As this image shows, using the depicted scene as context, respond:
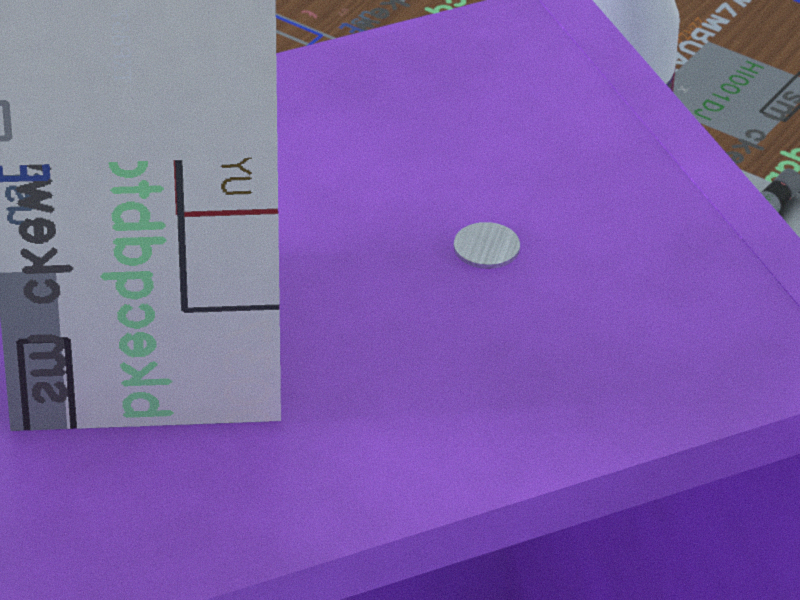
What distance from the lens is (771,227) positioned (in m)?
0.908

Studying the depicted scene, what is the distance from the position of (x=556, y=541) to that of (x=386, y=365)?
262mm

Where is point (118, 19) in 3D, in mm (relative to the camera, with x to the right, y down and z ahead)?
(-68, -67, 753)

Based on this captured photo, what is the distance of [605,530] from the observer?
1061 millimetres

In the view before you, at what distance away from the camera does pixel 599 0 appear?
128.1 centimetres

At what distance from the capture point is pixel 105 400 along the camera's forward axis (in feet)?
2.728

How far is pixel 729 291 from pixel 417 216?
0.308ft

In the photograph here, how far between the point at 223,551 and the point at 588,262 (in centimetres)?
15.4

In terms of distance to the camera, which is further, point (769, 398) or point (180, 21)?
point (769, 398)

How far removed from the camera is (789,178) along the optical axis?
4.706 ft

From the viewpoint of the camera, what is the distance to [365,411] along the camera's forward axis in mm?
845

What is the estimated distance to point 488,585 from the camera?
1.165 metres

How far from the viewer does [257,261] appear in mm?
804

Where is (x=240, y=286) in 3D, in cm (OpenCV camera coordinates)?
(-4.1, -0.3, 80.9)

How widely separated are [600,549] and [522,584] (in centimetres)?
8.6

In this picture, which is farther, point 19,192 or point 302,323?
point 302,323

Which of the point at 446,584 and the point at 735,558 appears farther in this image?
the point at 446,584
